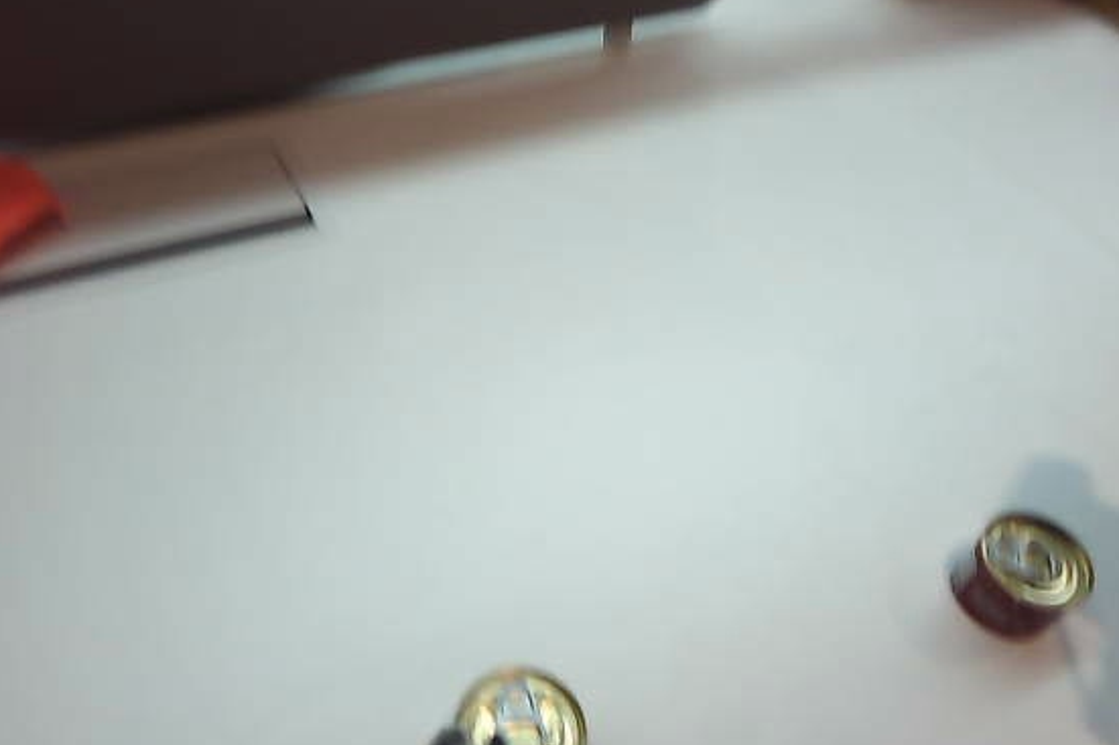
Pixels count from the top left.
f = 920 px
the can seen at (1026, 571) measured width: 63 mm
